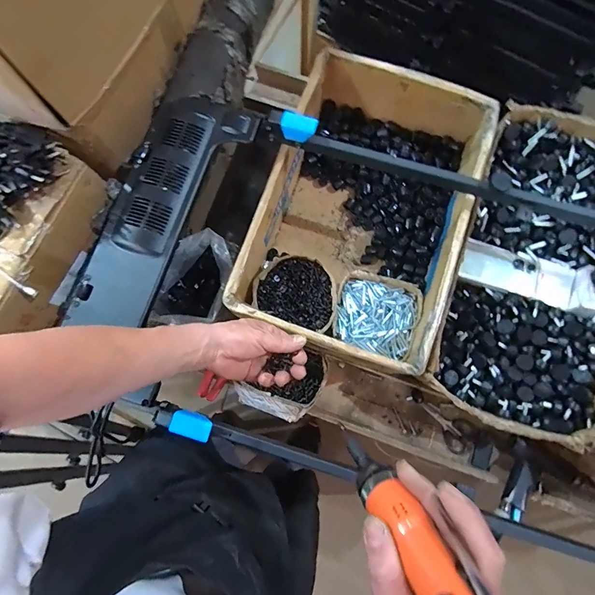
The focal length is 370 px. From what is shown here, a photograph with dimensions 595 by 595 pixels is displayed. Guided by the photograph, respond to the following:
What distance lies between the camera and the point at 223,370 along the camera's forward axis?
1.711 feet

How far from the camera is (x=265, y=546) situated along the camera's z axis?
45.3cm

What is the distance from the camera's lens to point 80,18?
1.602 feet

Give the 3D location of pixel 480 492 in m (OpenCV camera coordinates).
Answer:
(0.358, 0.382, 0.716)

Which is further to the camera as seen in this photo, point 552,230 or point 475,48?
point 475,48

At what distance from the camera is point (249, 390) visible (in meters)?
0.683

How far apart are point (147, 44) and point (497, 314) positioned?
2.561 ft

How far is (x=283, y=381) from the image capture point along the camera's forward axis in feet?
1.680

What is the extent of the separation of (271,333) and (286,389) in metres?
0.226

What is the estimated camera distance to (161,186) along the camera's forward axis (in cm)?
57.7

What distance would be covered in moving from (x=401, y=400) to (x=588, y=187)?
574 mm

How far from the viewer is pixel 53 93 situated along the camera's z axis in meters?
0.503

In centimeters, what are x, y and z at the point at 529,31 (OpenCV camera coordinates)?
(72.6, -83.4, 114.6)

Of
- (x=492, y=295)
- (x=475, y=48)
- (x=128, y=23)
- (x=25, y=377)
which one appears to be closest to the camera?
(x=25, y=377)

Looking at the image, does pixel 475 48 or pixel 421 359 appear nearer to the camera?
pixel 421 359

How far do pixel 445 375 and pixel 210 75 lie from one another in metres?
0.708

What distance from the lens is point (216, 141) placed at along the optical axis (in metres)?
0.596

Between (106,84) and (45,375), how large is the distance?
0.462 m

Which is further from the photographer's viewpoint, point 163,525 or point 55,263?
point 55,263

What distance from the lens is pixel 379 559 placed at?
263 millimetres

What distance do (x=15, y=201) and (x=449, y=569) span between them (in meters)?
0.666

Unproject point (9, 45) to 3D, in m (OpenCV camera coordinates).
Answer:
(-0.336, -0.295, 0.428)

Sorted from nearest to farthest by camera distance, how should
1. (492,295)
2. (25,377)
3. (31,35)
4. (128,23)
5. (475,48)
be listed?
(25,377)
(31,35)
(128,23)
(492,295)
(475,48)
